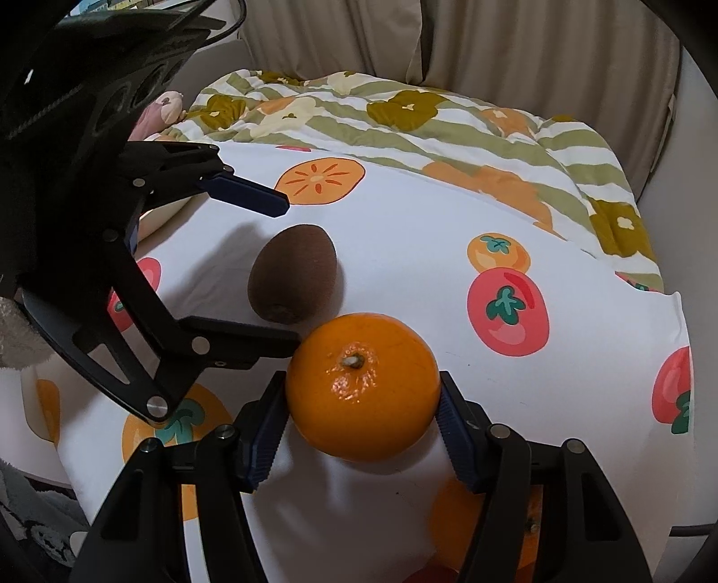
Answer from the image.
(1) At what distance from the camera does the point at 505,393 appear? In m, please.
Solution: roughly 0.124 meters
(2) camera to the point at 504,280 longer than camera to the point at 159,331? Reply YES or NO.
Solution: YES
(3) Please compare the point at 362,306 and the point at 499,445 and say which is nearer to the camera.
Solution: the point at 499,445
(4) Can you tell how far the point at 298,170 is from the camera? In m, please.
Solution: roughly 0.244 meters
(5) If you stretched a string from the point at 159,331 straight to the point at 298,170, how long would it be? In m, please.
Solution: roughly 0.222 meters
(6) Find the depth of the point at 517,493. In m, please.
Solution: roughly 0.045 meters
